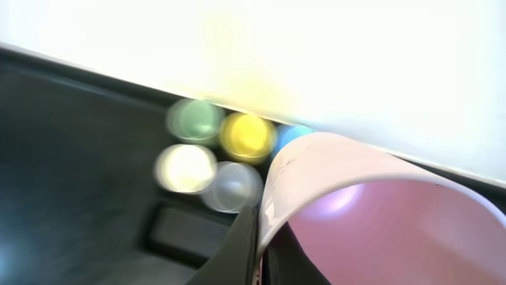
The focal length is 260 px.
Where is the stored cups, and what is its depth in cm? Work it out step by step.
Position in the image: (233, 186)
Opposite edges: (220, 212), (248, 165)
Apparent span = sqrt((248 - 220)^2 + (212 - 165)^2) = 55 px
Real span: about 7.9 cm
Distance = focal length * real span / apparent span = 260 * 7.9 / 55 = 37.3 cm
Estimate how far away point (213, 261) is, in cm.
6.7
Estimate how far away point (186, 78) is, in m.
0.43
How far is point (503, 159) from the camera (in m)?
0.38
